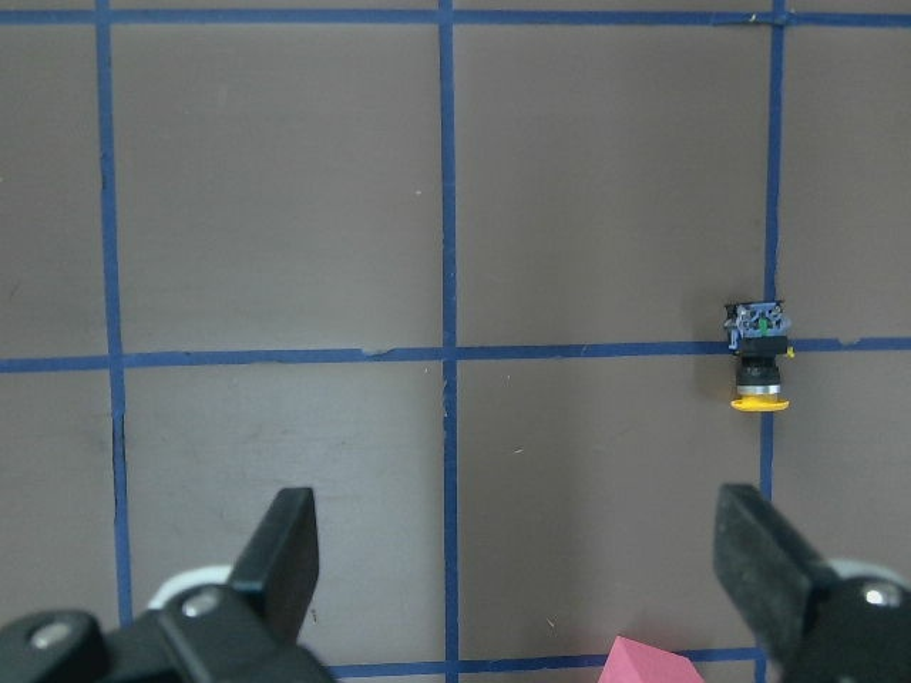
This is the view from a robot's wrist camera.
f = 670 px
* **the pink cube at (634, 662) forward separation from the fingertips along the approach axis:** 26.8 centimetres
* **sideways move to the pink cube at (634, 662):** 10.0 centimetres to the right
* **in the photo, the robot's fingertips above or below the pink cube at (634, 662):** above
